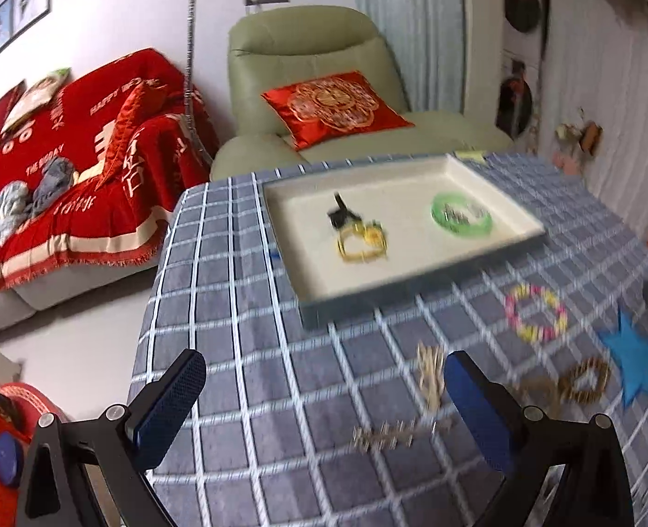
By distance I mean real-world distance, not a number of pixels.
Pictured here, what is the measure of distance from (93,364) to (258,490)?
107.3cm

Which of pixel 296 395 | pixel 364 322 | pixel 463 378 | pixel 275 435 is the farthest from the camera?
pixel 364 322

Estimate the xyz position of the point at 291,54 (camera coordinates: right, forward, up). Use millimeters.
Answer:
(-139, 980, 891)

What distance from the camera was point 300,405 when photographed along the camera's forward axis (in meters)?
0.174

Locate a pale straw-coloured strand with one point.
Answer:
(430, 382)

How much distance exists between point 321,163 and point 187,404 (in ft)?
1.418

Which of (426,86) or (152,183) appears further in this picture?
(426,86)

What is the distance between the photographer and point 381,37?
1.070 m

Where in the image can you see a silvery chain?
(384,437)

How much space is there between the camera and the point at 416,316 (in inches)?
8.69

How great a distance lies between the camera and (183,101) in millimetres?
1046

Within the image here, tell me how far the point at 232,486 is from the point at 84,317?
128.9 centimetres

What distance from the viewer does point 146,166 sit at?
0.671 m

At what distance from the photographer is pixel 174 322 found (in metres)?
0.226

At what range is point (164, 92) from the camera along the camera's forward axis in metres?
0.861

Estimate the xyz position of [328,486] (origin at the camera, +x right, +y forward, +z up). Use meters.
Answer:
(0.003, 0.132, -0.131)

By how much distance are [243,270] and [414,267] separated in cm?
16.6

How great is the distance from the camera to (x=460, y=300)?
229mm
